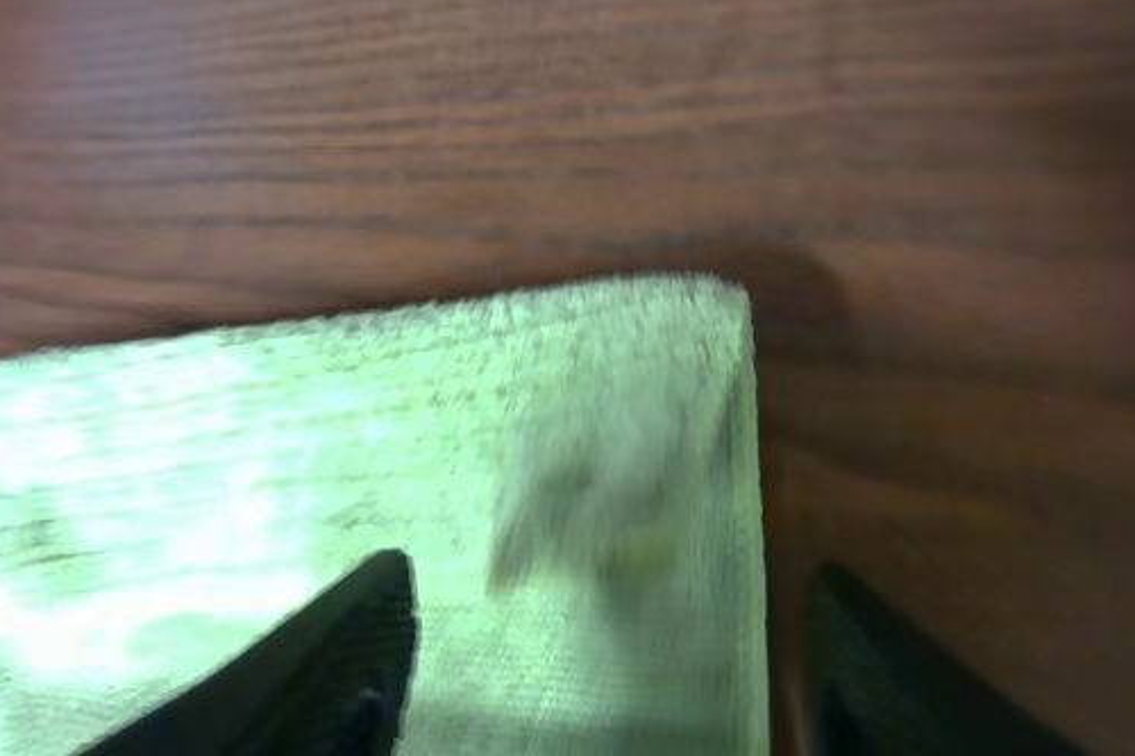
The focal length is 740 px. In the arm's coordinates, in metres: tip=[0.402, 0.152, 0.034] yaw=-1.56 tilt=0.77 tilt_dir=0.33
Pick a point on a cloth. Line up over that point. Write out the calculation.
Cloth: at (141, 486)
Where the gripper would land: (668, 603)
Offset right in the image ≈ -0.124 m
Offset up in the image ≈ 0.022 m
Image right, in the arm's axes = (cos(yaw), sin(yaw)) = (cos(-1.56), sin(-1.56)) = (0.011, -1.000)
Image up, in the arm's axes = (-sin(yaw), cos(yaw)) = (1.000, 0.011)
Move = offset right * image right + offset up * image up = -0.124 * (0.011, -1.000) + 0.022 * (1.000, 0.011) = (0.021, 0.124) m
Target = tip + move = (0.402, 0.152) + (0.021, 0.124) = (0.423, 0.276) m
Distance to move = sqrt(0.021^2 + 0.124^2) = 0.126 m
Already lined up (within 0.02 m)? 0.126 >= 0.02, so no
